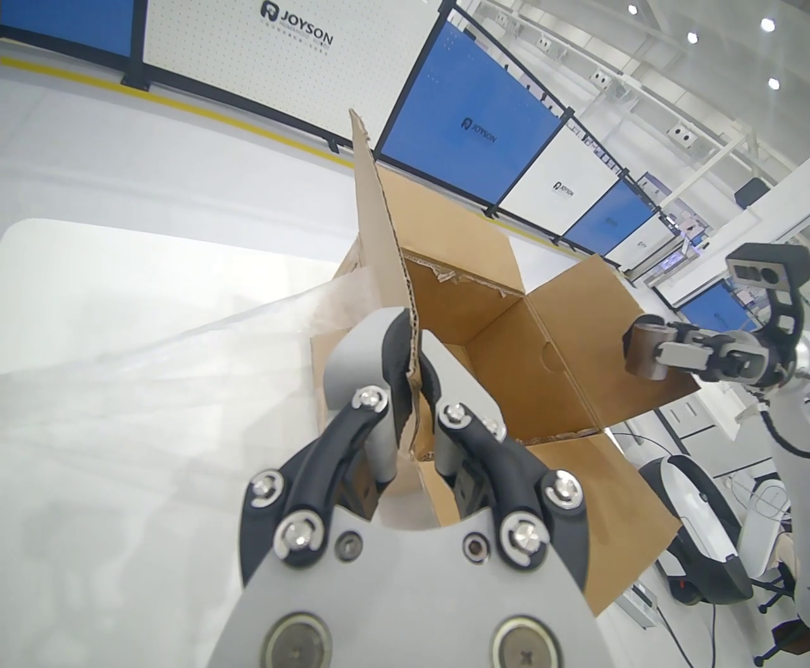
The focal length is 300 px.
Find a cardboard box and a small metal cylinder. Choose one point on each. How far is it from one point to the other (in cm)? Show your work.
Cardboard box: at (544, 351), depth ≈ 45.2 cm
Small metal cylinder: at (642, 358), depth ≈ 30.0 cm
Offset in the image plane ≈ 3.6 cm
Depth offset = 45.2 - 30.0 = 15.2 cm
Distance = sqrt(offset in the image plane^2 + depth offset^2) = sqrt(3.6^2 + 15.2^2) = 15.6 cm
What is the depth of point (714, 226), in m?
4.976
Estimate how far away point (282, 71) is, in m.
1.745
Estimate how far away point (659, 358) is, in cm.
28.2
